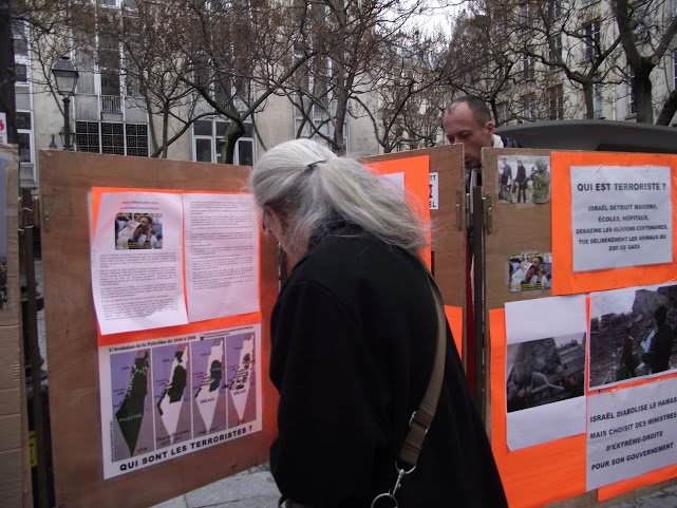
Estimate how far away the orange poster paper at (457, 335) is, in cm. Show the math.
Opposite edges: (449, 305), (461, 360)
Real span ≈ 23.1 cm
Apparent span = sqrt((461 - 449)^2 + (360 - 305)^2) = 56 px
Focal length ≈ 540 px
Depth = focal length * real span / apparent span = 540 * 23.1 / 56 = 222.8 cm
